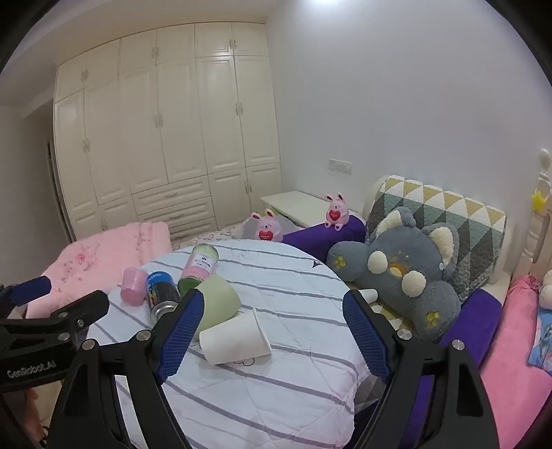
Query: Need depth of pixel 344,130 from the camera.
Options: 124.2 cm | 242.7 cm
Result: 124.2 cm
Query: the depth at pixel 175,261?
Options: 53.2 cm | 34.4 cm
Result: 53.2 cm
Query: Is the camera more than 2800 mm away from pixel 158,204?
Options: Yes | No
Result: No
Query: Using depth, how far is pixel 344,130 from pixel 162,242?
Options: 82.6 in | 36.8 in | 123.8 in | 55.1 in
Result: 55.1 in
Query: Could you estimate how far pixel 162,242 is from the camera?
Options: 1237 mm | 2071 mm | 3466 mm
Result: 1237 mm
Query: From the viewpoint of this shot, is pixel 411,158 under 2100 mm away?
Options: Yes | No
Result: Yes
